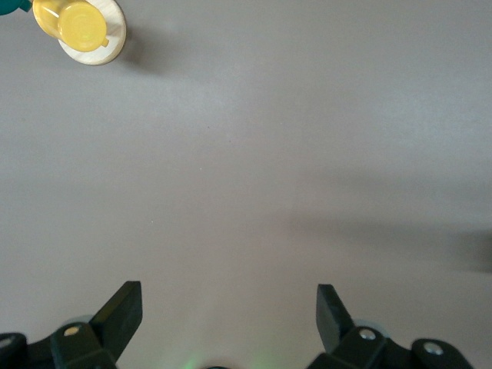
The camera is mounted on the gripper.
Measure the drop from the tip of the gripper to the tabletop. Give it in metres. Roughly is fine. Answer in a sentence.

The tips are 0.43 metres up.

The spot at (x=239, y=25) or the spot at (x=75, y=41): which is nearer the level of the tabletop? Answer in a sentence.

The spot at (x=239, y=25) is lower.

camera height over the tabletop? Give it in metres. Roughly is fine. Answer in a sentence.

It's 0.58 metres up.

